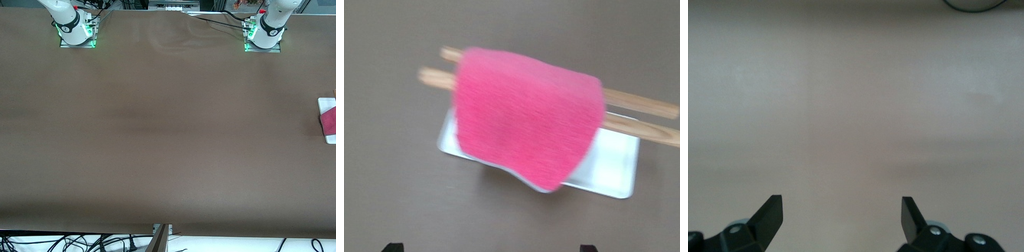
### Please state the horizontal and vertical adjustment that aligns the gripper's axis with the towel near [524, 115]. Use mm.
right 21 and up 73

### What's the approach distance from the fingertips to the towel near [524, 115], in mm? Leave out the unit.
80

